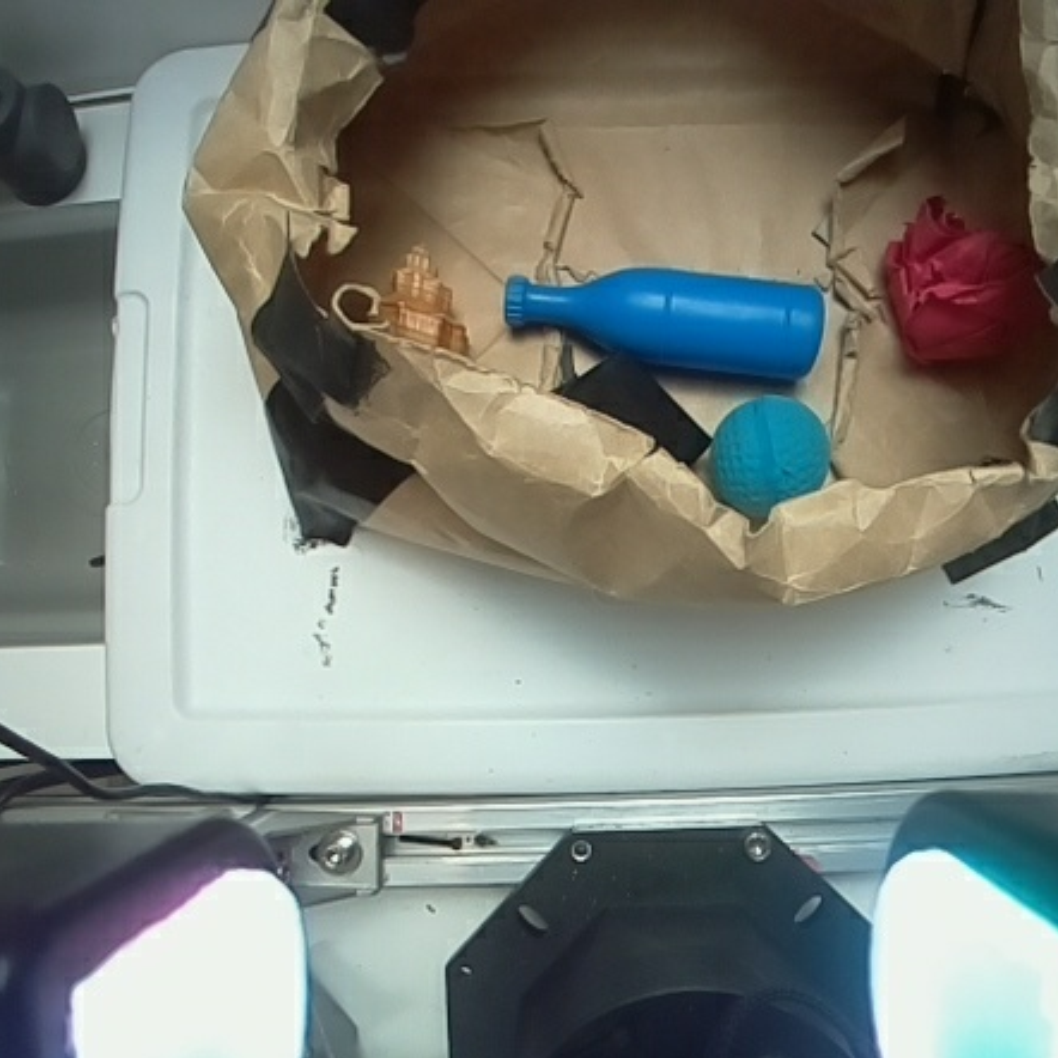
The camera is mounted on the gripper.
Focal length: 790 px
**Question:** The blue plastic bottle: how wide? Answer in a sentence.
**Answer:** For the blue plastic bottle, the width is 3.3 cm.

**Question:** How long is the blue plastic bottle at its longest point? Answer in a sentence.
**Answer:** Measured end to end, the blue plastic bottle is approximately 11.0 cm.

**Question:** Any idea how far the teal textured ball @ <769, 460> is from the blue plastic bottle @ <721, 324>? Answer in a sentence.
**Answer:** Measured point to point, the teal textured ball @ <769, 460> and the blue plastic bottle @ <721, 324> are 5.2 cm apart.

